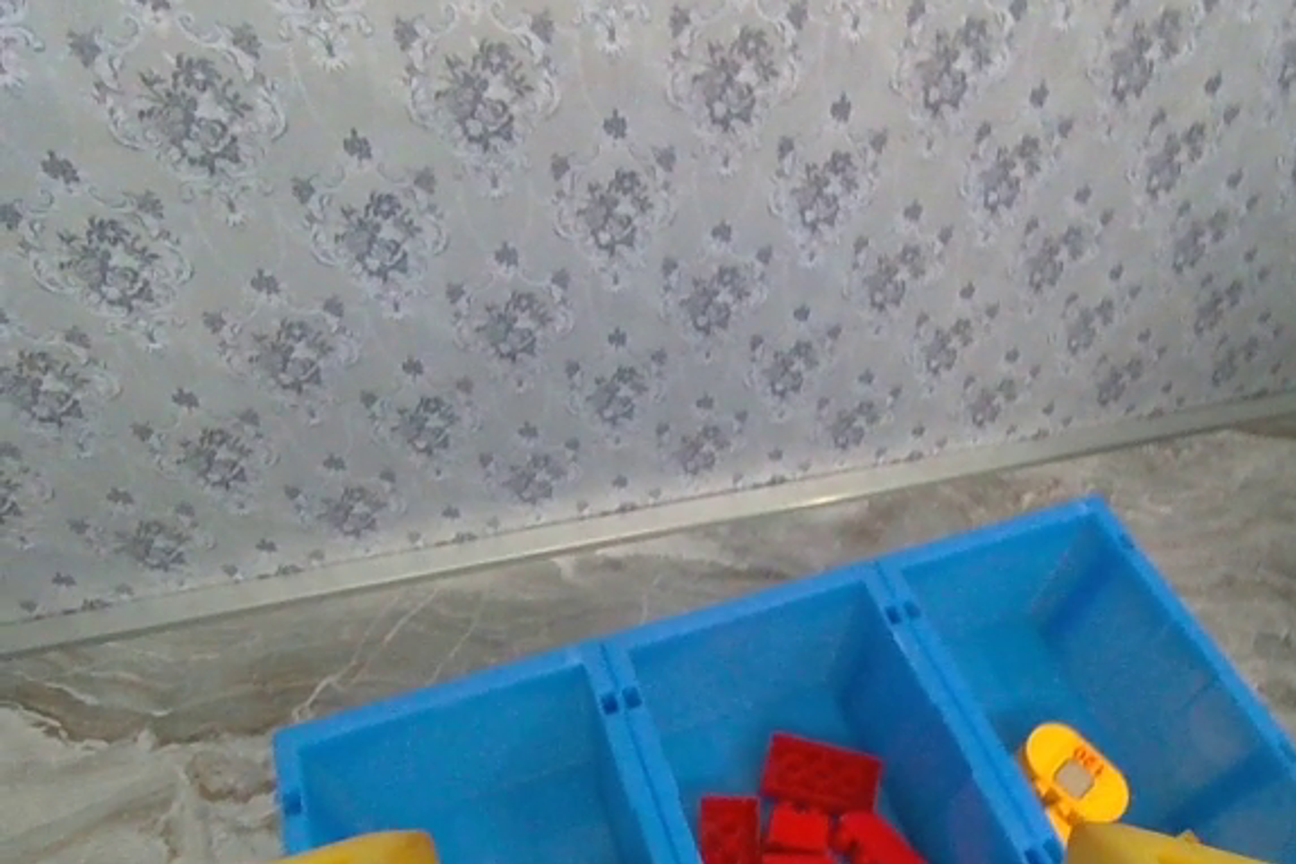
> Horizontal position check: is the red lego located at (817, 774) right or left of the blue tray located at (555, 770) in the image?
Right
> Robot gripper fingers open to 8 centimeters: is the red lego located at (817, 774) too wide to fit between them?
No
